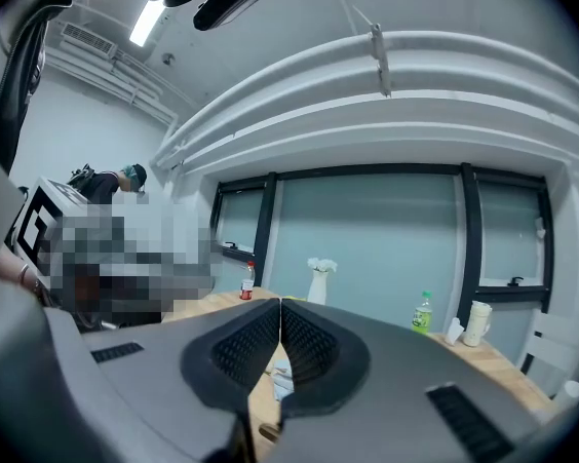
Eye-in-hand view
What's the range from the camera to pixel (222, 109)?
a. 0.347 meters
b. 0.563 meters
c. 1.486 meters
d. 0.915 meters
d
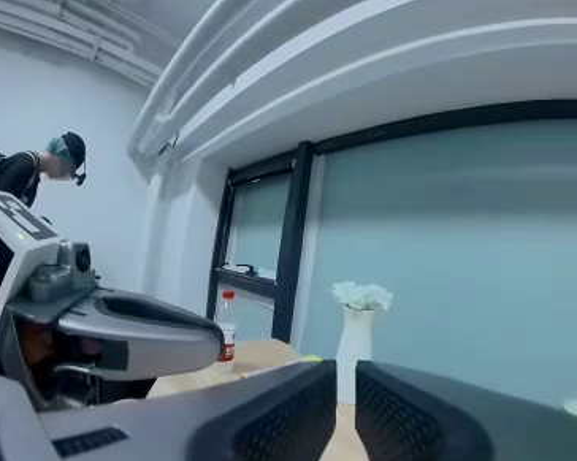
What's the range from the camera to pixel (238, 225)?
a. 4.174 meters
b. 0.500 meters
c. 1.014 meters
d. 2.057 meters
d
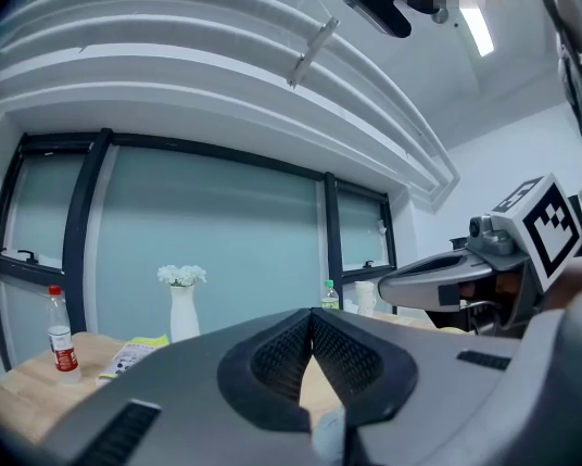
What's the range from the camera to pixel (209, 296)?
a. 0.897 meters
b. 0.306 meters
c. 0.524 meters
a
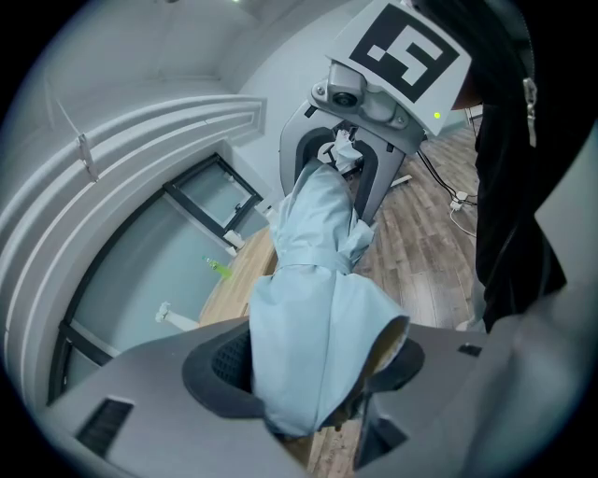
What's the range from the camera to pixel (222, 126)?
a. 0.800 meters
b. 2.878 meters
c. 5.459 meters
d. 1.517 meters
d
